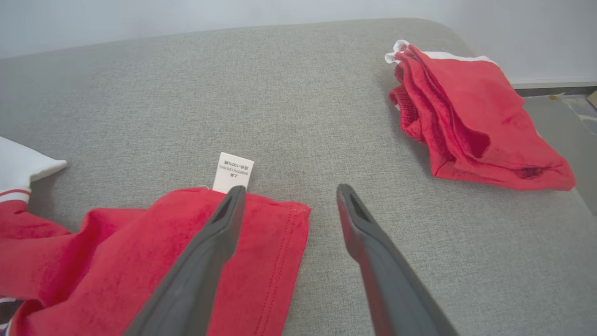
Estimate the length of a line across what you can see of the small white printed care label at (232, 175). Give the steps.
Physical span: about 2.5 cm
Opposite edges: (216, 170), (249, 180)
Span in pixels = sqrt((249 - 216)^2 + (180 - 170)^2) = 34 px
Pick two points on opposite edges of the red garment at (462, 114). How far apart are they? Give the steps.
Physical span: about 15.9 cm
Opposite edges: (414, 46), (514, 188)
Span in pixels = sqrt((514 - 414)^2 + (188 - 46)^2) = 174 px
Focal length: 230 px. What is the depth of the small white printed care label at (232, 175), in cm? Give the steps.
Distance = focal length * physical span / span in pixels = 230 * 2.5 / 34 = 16.9 cm
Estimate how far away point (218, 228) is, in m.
0.08
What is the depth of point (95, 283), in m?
0.13
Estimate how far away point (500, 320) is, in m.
0.17
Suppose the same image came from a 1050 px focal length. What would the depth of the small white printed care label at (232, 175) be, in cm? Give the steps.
Distance = focal length * physical span / span in pixels = 1050 * 2.5 / 34 = 77.2 cm
